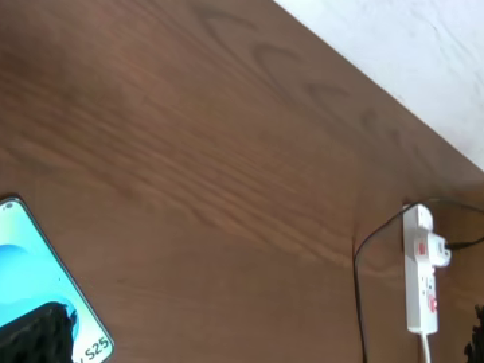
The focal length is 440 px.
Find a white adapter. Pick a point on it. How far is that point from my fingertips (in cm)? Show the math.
Where the fingertips would meet: at (266, 330), depth ≈ 9.5 cm
White adapter: at (426, 254), depth ≈ 66.8 cm
Ahead = object depth - fingertip depth = 66.8 - 9.5 = 57.3 cm
Right of the fingertips ≈ 23.9 cm
Down from the fingertips ≈ 8.7 cm
Distance = sqrt(ahead^2 + right^2 + down^2) = sqrt(57.3^2 + 23.9^2 + 8.7^2) = 62.7 cm
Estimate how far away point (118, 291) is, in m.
0.371
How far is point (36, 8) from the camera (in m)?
0.377
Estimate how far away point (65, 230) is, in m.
0.352
